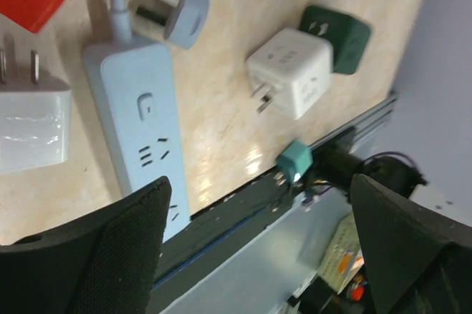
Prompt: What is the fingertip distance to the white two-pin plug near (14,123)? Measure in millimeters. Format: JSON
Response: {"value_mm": 120}

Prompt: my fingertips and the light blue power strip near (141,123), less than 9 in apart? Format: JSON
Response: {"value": true}

